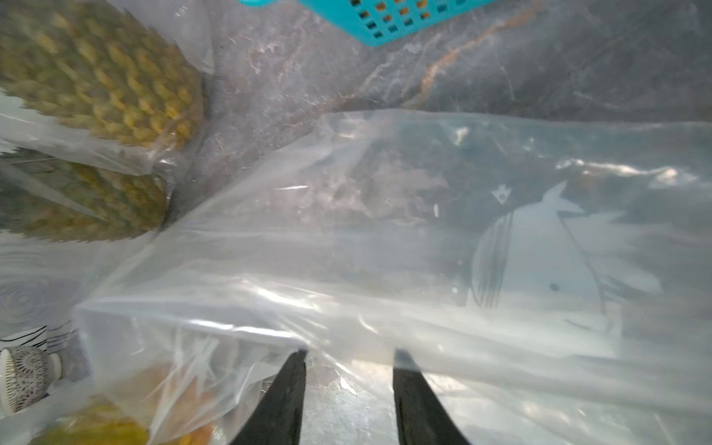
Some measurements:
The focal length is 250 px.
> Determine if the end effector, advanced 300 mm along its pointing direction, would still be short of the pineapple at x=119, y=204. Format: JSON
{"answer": false}
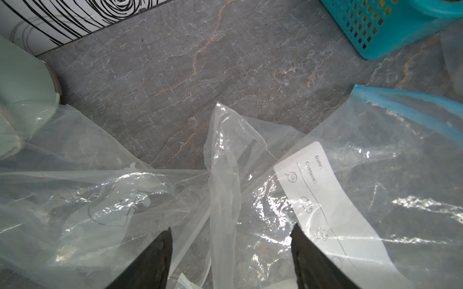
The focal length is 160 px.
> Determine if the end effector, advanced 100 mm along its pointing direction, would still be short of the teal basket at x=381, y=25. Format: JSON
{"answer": true}
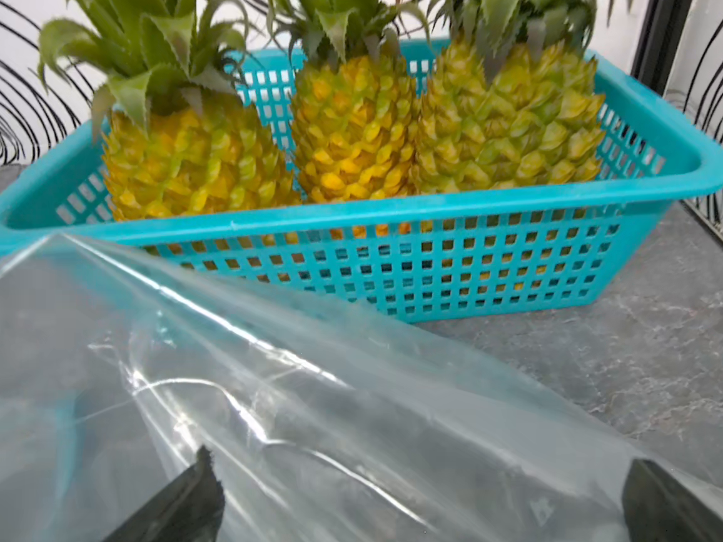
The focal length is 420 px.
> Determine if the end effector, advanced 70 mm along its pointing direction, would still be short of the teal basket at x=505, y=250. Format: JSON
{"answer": true}
